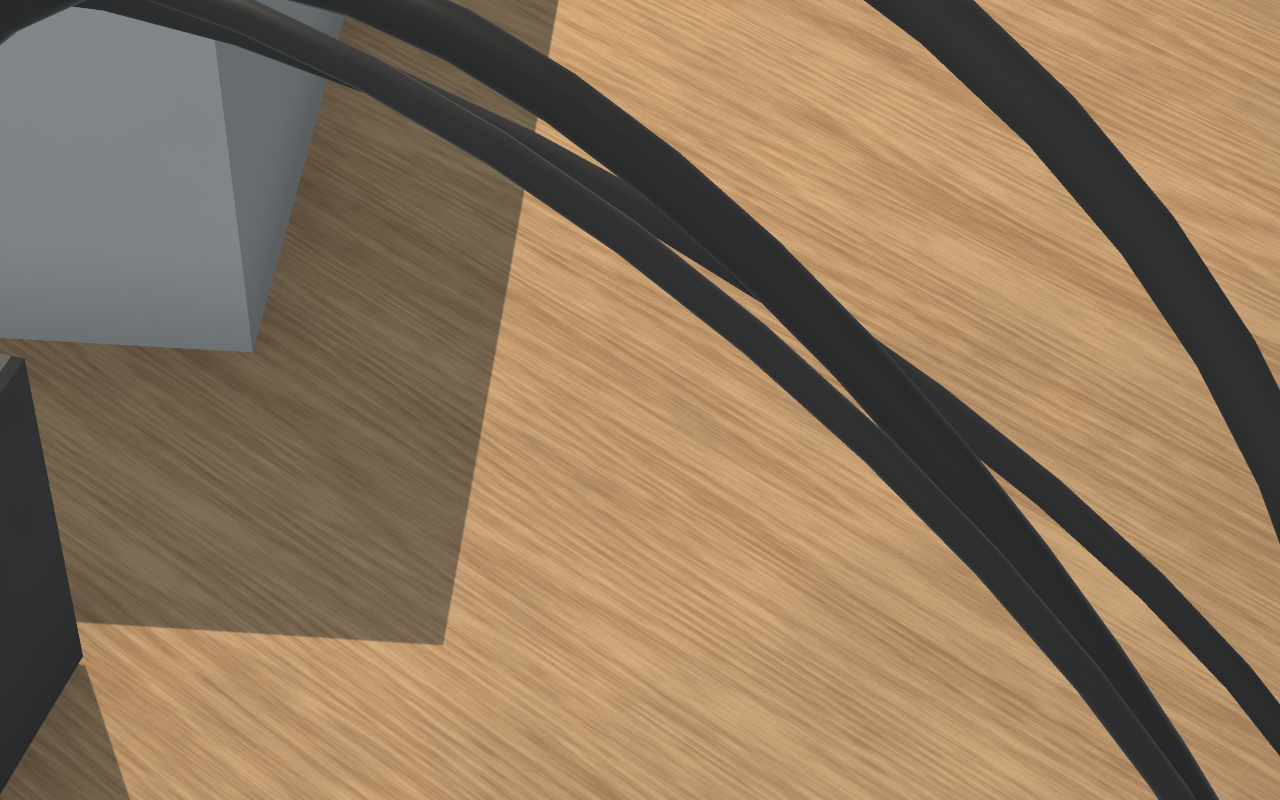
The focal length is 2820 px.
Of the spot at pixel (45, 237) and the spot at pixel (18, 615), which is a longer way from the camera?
Farther: the spot at pixel (45, 237)
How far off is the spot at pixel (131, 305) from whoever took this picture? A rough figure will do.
Looks like 31 inches.
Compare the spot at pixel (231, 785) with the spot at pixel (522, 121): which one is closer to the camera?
The spot at pixel (231, 785), by the look of it.
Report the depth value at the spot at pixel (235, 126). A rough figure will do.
Its depth is about 29 inches.
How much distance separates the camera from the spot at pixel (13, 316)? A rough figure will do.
Looks like 31 inches.
